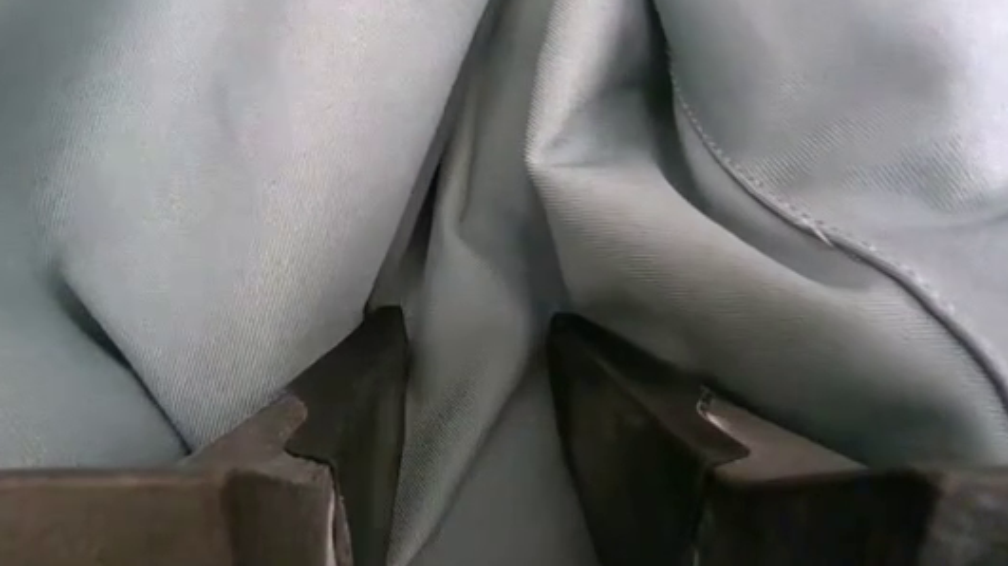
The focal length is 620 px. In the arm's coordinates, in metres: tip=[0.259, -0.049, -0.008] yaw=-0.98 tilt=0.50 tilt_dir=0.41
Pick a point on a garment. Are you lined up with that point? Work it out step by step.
Garment: at (209, 114)
Spot straight below the gripper: (476, 344)
Offset right in the picture: about -0.046 m
Offset up in the picture: about 0.038 m
Picture right, in the arm's axes = (cos(yaw), sin(yaw)) = (cos(-0.98), sin(-0.98)) = (0.557, -0.830)
Picture up, in the arm's axes = (-sin(yaw), cos(yaw)) = (0.830, 0.557)
Move = offset right * picture right + offset up * picture up = -0.046 * (0.557, -0.830) + 0.038 * (0.830, 0.557) = (0.006, 0.059) m
Target = tip + move = (0.259, -0.049) + (0.006, 0.059) = (0.265, 0.010) m
Length of the move = sqrt(0.006^2 + 0.059^2) = 0.059 m
Lined up (within 0.02 m)? 0.059 >= 0.02, so no
